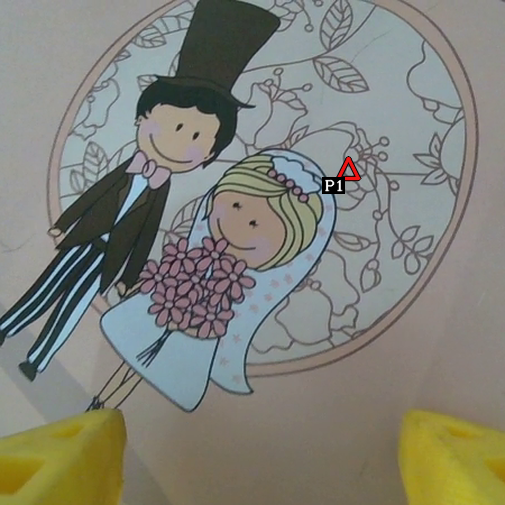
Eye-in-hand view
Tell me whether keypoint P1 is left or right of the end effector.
Right
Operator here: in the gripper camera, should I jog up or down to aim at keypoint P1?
Up
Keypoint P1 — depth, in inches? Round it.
Around 4 inches
